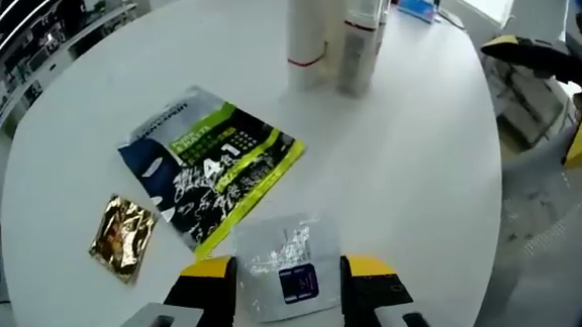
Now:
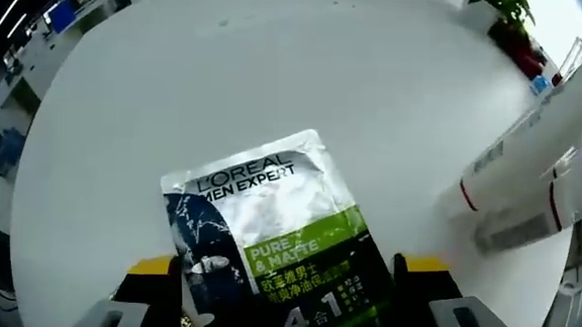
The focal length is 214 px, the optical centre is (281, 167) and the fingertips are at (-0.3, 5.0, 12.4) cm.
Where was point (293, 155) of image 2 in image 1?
[184, 100]
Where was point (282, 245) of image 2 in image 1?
[190, 135]
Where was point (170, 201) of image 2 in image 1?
[122, 151]
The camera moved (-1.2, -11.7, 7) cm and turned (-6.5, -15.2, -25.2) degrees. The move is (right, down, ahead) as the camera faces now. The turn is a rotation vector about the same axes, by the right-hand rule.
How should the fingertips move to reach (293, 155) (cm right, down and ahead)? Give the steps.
Same point in image 1: (184, 100)
Lens distortion: too large to triangulate
Estimated depth ≈ 14.7 cm
Right of the camera = (x - centre x) × depth / focal length = (293 - 281) × 14.7 / 214 = 0.8 cm
Down from the camera = (y - centre y) × depth / focal length = (155 - 167) × 14.7 / 214 = -0.8 cm
Offset = (right, down, depth) - fingertips = (0.8, -0.8, 14.7) - (-0.3, 5.0, 12.4) = (1.1, -5.8, 2.3) cm
If I closed now, would that point be between the fingertips? no
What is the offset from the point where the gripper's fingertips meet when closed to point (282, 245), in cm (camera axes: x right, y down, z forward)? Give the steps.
Same point in image 1: (190, 135)
Lens distortion: small
Corrected for the turn = (190, 135) rotated by (6.5, 15.2, 25.2) degrees = (274, 90)
Parallax in y = 90 - 245 = -155 px
Pixels from centre = 90 - 167 = -77 px
Depth = (focal length × move down - pixels from centre × move ahead) / parallax = (214 × (-11.7) - (-77) × 7) / (-155) = (-2503.8 - (-539)) / (-155) = -1964.8 / (-155) = 12.7 cm
Right of the camera ≈ 0.1 cm
Down from the camera ≈ 4.8 cm
Offset = (right, down, depth) - fingertips = (0.1, 4.8, 12.7) - (-0.3, 5.0, 12.4) = (0.4, -0.2, 0.3) cm
If I closed now, would that point be between the fingertips? yes
